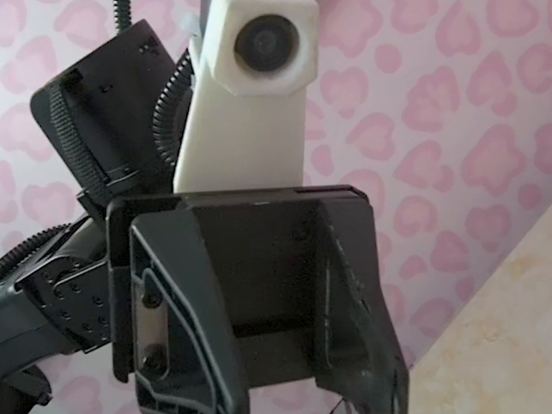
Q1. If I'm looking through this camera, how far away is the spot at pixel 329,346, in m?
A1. About 0.213 meters

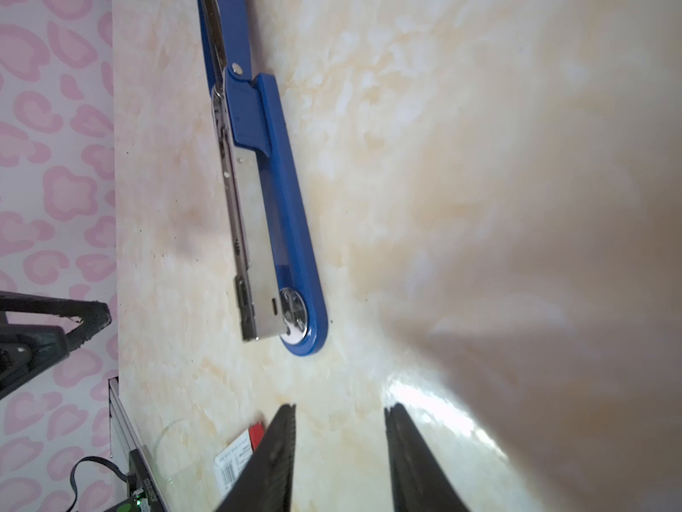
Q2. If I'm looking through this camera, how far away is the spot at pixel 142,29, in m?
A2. About 0.353 meters

